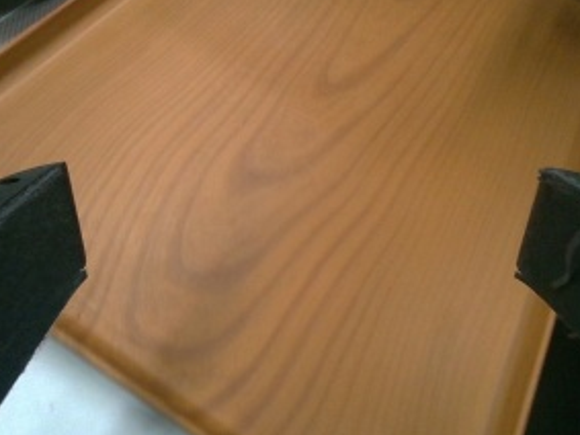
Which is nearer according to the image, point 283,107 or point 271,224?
point 271,224

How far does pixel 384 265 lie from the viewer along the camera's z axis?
0.657ft

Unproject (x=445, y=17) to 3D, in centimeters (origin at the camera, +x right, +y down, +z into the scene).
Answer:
(9.7, -12.4, 28.1)

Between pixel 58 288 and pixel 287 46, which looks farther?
pixel 287 46

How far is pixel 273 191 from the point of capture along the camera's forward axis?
0.202 metres

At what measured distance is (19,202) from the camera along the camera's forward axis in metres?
0.069

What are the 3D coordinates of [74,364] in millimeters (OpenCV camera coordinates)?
(-79, 54, 158)

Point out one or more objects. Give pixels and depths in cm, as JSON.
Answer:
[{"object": "bare tray", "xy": [328, 181], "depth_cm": 21.1}]

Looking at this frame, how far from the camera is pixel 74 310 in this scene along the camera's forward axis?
0.161 m

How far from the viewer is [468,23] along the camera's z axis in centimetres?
28.4

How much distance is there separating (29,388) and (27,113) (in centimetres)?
11.4

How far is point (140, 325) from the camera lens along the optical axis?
0.541 feet

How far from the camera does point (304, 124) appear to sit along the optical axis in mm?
221

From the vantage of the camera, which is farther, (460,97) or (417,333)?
(460,97)

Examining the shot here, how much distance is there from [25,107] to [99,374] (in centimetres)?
11.9

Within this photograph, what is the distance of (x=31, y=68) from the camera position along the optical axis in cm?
19.6

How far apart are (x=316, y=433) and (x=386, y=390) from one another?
0.033 m

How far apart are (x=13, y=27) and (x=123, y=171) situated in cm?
9.7
